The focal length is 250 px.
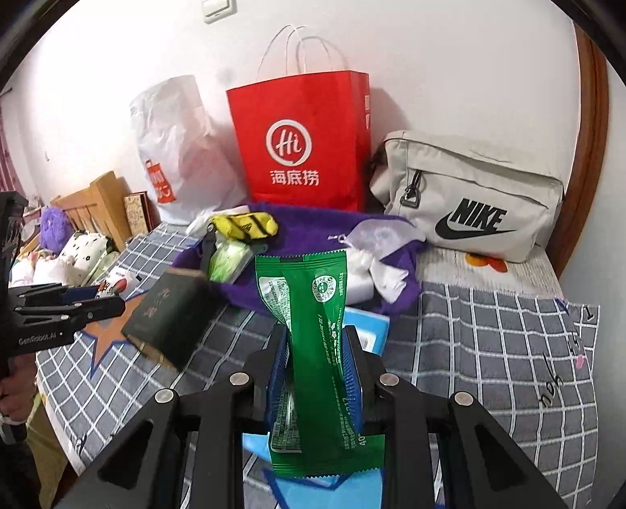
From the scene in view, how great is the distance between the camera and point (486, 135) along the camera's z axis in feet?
1.17

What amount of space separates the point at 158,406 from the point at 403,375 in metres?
0.24

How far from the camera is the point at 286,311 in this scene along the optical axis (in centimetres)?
12.1

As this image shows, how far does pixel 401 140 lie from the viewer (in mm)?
344

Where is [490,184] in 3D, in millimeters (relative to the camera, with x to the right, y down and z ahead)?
(272, -112, 301)

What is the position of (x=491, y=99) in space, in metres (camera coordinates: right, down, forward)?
(0.333, -0.299, 0.309)

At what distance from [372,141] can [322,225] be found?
0.661 feet

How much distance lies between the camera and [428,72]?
0.33m

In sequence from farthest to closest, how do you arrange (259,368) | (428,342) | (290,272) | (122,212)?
(122,212), (428,342), (290,272), (259,368)

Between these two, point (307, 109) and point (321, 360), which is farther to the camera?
point (307, 109)

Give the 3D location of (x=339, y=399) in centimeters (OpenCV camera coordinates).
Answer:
(1.1, 5.9, 9.0)

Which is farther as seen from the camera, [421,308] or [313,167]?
[313,167]

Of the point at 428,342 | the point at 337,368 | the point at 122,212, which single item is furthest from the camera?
the point at 122,212

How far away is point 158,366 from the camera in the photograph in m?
0.25

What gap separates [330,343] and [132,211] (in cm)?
101.6

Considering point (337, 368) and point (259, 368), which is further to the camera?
point (337, 368)

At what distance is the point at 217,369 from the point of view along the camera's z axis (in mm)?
251

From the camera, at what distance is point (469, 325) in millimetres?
261

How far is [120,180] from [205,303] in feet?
2.89

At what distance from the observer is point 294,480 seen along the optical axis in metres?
0.15

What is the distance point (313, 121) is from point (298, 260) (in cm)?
30.3

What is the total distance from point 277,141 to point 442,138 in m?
0.27

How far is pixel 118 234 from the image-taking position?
31.86 inches
